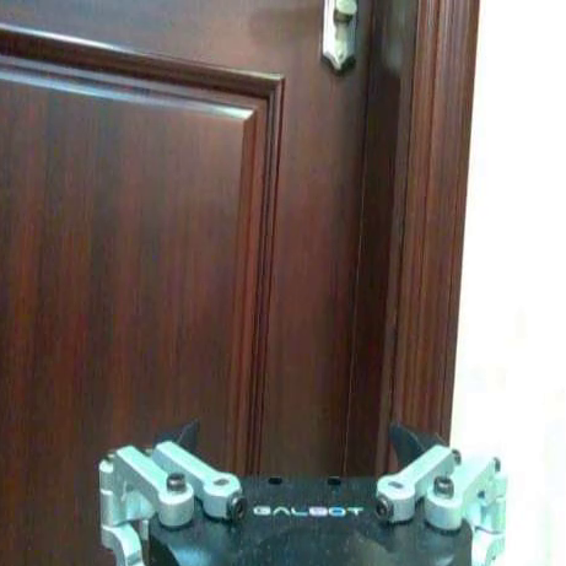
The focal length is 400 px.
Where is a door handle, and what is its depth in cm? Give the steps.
Pixel: (339, 31)
Opposite edges: (322, 35), (355, 37)
Span in the image = √((355 − 322)² + (37 − 35)²) = 33 px
True span ≈ 4.3 cm
Distance = focal length × true span ÷ span in the image = 400 × 4.3 ÷ 33 = 52.1 cm
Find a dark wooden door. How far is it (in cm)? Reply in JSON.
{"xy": [86, 270], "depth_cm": 48.7}
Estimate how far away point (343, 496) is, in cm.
13.7
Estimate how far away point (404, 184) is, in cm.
44.3
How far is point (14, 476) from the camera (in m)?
0.482
